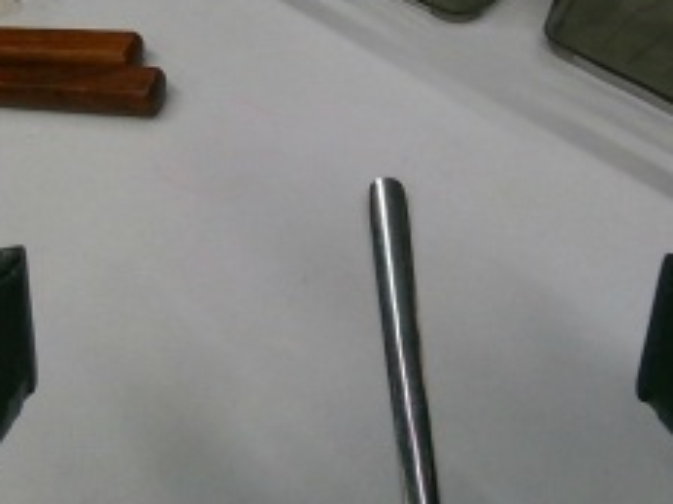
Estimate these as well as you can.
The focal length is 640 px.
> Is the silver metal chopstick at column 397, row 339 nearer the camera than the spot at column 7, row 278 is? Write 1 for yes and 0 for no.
0
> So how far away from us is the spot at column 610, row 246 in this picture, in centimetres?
16.3 cm
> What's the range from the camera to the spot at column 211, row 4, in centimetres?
22.6 cm
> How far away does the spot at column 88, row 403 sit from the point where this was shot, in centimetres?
13.9 cm
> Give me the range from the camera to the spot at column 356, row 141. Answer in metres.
0.185 m
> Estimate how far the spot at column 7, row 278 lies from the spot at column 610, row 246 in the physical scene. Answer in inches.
5.5 in
